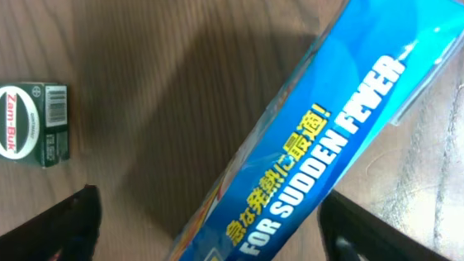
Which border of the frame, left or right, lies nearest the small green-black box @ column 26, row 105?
Left

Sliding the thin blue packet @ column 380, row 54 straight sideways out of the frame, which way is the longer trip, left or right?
Left

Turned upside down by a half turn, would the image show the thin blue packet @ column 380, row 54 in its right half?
No

